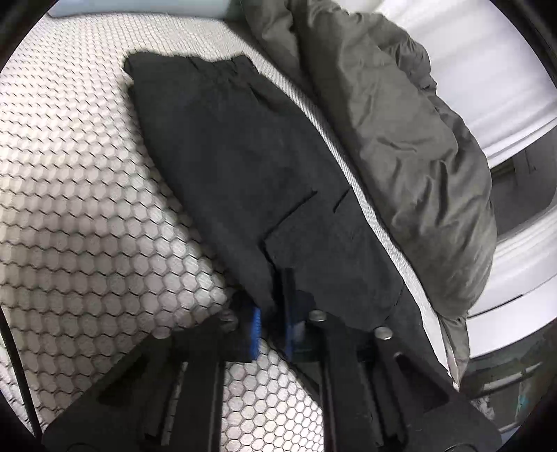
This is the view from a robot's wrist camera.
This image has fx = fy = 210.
The photo places the point at <303, 40> at a depth of 0.252 meters.
Going straight from the point at <145, 244> to the point at <443, 210> covers 0.532 meters.
In camera coordinates, the point at <230, 52> has a depth of 0.225 meters.
For the point at <272, 371> versus the point at <394, 207>, closer to the camera is the point at <272, 371>.
Relative to the camera, the point at <443, 210> sits at a depth of 0.377 meters.
The point at <303, 40> and the point at <230, 52> sit about 0.126 meters from each other.
Measured from the camera, the point at <253, 43> is 0.295 meters away.
The camera sees the point at <145, 244> at a depth of 0.092 meters.
